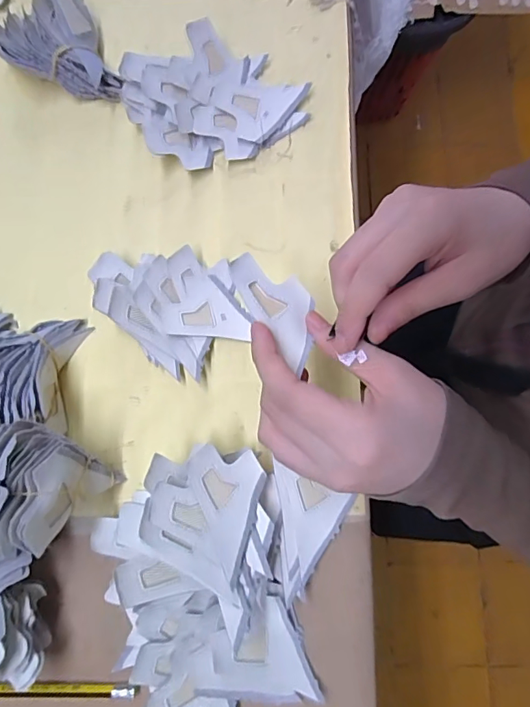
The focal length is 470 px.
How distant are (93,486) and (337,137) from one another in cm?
32.4

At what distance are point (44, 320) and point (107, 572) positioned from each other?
0.187 meters

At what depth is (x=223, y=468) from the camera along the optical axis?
31.0 centimetres

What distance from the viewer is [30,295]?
36.3cm

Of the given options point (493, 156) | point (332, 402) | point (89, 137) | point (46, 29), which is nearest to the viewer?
point (332, 402)

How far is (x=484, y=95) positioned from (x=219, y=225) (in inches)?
43.66

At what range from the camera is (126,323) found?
335mm

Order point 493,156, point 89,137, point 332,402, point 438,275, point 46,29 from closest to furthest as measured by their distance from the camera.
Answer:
point 332,402 → point 438,275 → point 46,29 → point 89,137 → point 493,156

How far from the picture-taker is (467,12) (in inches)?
30.97

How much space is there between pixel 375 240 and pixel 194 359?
0.544 feet

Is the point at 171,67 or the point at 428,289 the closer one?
the point at 428,289

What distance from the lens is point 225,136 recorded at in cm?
35.9

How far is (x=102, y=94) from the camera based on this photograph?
368 mm

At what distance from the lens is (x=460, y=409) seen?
0.782 ft

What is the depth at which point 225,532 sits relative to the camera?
1.001 ft

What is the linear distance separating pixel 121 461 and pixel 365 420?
211 millimetres

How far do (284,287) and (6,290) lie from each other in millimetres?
233

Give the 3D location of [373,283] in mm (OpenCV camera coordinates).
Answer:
(54, -36, 227)

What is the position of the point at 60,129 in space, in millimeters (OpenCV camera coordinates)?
(-171, -189, 378)

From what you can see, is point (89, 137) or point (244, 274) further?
point (89, 137)

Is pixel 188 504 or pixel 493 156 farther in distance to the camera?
pixel 493 156

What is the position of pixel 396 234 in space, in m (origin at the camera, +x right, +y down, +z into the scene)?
(0.066, -0.060, 0.228)

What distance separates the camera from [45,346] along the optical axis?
337 mm
